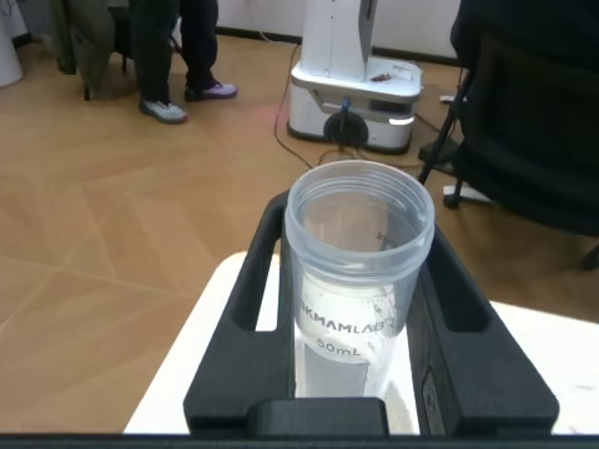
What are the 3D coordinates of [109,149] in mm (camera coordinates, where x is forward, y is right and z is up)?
(1718, -803, 319)

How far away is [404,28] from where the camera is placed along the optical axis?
276.2cm

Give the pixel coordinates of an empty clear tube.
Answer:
[362,281]

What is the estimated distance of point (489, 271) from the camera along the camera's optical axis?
1.307 metres

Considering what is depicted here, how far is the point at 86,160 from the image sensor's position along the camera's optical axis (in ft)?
5.416

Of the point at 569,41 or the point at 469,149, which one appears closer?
the point at 569,41

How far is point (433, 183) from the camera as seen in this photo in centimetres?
167.3

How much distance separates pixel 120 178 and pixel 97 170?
11.6 centimetres

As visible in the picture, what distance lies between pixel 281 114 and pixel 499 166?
4.478ft

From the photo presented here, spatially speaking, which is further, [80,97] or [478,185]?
[80,97]

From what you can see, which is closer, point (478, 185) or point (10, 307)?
point (478, 185)

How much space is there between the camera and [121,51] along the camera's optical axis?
213.5 centimetres

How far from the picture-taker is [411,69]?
1864mm

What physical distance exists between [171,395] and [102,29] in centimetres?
197.9

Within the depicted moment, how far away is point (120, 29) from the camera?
1988 mm

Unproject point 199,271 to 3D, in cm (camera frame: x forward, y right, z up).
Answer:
(123.0, -30.3, -14.2)

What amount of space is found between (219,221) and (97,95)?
3.979ft

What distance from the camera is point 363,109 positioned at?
173.0 centimetres
